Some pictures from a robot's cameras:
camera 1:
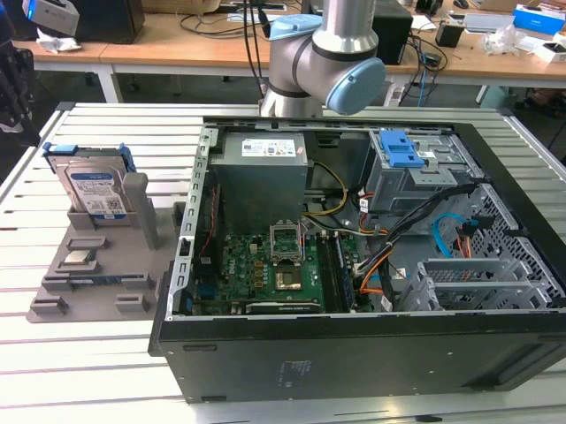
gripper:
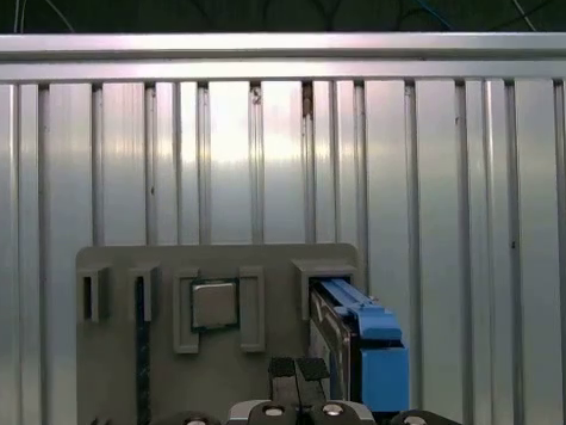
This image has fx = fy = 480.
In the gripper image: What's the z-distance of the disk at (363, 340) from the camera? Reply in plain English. Looks like 20 cm.
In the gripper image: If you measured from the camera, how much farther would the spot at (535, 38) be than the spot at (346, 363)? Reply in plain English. About 16 cm.
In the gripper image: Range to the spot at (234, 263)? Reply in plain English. About 35 cm from the camera.
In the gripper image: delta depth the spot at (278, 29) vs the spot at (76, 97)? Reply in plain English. Around 84 cm deeper.
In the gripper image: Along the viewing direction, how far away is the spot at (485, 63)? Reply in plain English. Approximately 37 cm.
